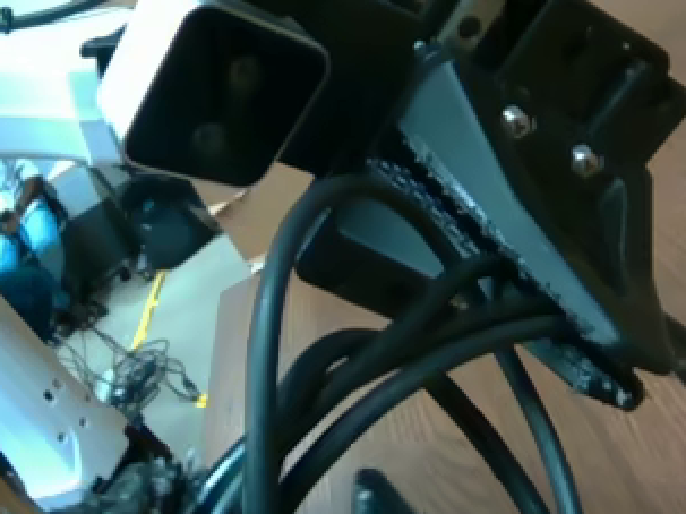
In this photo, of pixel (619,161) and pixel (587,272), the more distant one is pixel (619,161).
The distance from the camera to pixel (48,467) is 45 cm.
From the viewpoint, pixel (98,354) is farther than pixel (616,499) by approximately 283 cm.
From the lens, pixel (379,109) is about 19 cm away.
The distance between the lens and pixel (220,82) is 16 cm.
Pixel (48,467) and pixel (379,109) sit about 36 cm from each other.
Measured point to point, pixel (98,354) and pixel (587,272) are 341 cm apart.
